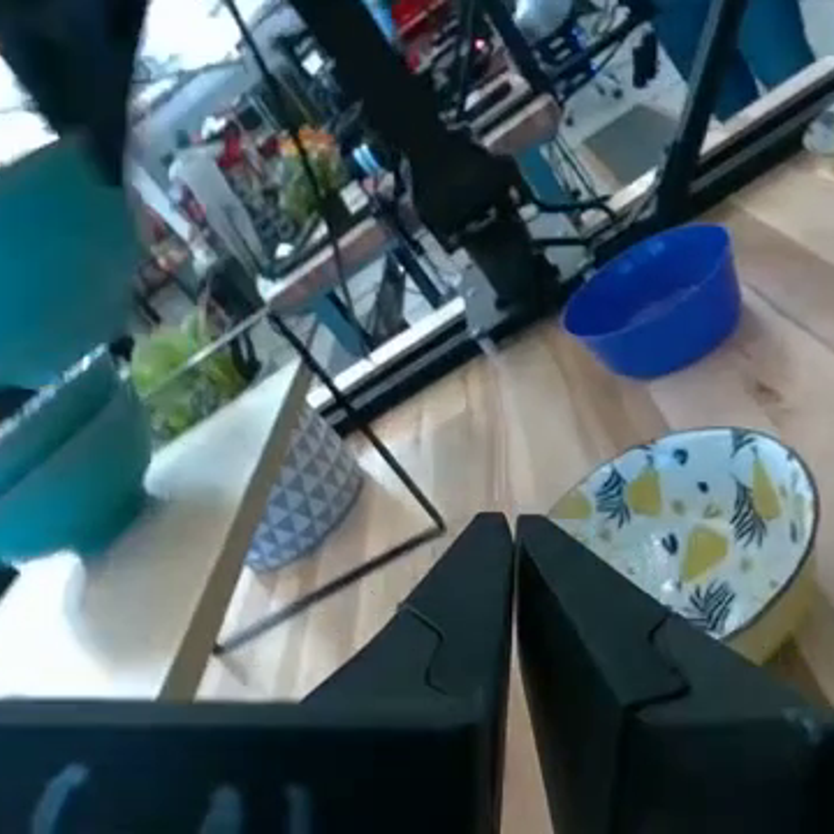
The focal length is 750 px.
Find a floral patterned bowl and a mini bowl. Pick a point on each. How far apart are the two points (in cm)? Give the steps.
Floral patterned bowl: at (691, 510), depth: about 32.7 cm
Mini bowl: at (686, 302), depth: about 43.7 cm
Gap across the image: about 11.3 cm
Depth gap = 43.7 - 32.7 = 11.0 cm
Total distance = sqrt(gap across the image^2 + depth gap^2) = sqrt(11.3^2 + 11.0^2) = 15.8 cm
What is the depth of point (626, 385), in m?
0.49
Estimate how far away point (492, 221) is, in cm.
64.0
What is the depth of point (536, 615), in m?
0.09
